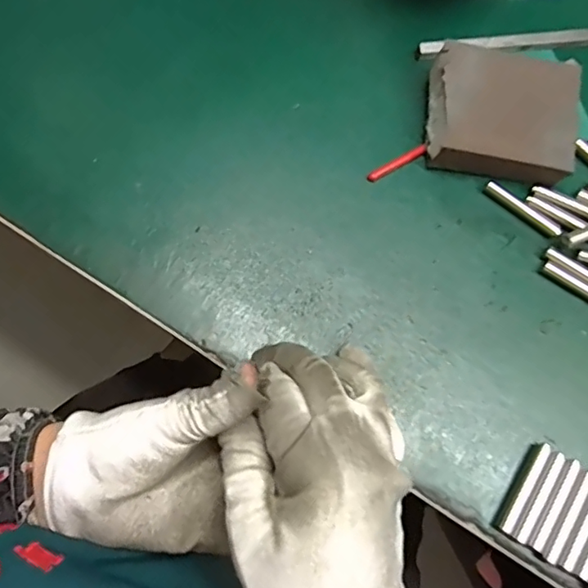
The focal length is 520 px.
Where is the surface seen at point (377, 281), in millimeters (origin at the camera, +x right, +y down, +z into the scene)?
(47, -7, 299)

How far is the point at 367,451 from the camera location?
0.735 feet

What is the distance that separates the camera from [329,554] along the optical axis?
20.0cm

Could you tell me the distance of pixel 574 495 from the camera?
10.65 inches

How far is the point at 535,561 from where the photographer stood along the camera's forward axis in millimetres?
264

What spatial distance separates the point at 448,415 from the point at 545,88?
0.639ft

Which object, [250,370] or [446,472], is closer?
[250,370]

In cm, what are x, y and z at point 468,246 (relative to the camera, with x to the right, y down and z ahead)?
(10.0, -2.8, 30.6)

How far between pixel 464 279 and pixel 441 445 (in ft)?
0.302

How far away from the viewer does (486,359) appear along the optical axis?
0.291 metres

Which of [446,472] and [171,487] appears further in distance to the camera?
[446,472]

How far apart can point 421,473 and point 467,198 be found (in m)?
0.157

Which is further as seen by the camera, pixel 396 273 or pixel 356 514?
pixel 396 273

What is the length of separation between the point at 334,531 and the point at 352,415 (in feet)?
0.155

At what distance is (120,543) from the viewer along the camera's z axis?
24.1cm

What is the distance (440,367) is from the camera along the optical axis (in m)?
0.288

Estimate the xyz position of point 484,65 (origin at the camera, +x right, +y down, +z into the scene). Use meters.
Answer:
(0.111, -0.133, 0.304)

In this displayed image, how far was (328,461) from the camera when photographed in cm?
21.1

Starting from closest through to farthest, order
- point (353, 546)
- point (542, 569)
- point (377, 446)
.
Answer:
point (353, 546), point (377, 446), point (542, 569)

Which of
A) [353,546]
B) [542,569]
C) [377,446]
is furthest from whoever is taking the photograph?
[542,569]

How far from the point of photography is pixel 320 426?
22.0cm

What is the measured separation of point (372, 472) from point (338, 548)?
0.106ft

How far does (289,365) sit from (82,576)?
0.404ft
